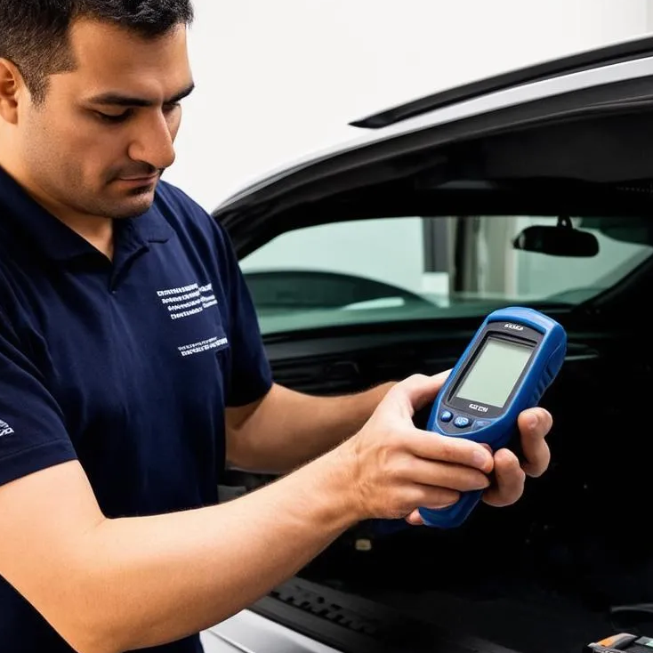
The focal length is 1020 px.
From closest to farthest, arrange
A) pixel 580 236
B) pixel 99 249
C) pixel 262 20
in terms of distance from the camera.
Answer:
1. pixel 99 249
2. pixel 580 236
3. pixel 262 20

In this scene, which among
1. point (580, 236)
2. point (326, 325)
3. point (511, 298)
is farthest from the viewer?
point (511, 298)

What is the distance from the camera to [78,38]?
92 cm

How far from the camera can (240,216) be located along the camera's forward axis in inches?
54.9

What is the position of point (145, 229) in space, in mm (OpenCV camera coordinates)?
(-201, -107, 1130)

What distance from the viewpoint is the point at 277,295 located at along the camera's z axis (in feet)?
7.77

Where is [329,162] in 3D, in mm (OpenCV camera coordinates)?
(4, -196, 1221)

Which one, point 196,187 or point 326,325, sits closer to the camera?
point 326,325

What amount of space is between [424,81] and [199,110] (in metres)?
0.76

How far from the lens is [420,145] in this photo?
3.65 feet

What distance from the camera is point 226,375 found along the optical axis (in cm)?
122

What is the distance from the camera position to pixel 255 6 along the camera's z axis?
3100mm

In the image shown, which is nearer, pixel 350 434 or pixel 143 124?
pixel 143 124

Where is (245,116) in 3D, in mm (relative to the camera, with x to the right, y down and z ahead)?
(-252, -648, 3172)

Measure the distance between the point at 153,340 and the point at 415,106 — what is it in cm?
39

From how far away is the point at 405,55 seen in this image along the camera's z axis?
3320 millimetres

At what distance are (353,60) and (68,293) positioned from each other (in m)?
2.43

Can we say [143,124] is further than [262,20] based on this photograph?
No

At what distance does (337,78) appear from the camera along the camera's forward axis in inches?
128

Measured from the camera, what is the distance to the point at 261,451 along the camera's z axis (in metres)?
1.30

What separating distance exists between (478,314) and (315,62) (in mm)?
1495

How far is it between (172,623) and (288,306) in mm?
1555

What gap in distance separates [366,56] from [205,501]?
240 cm
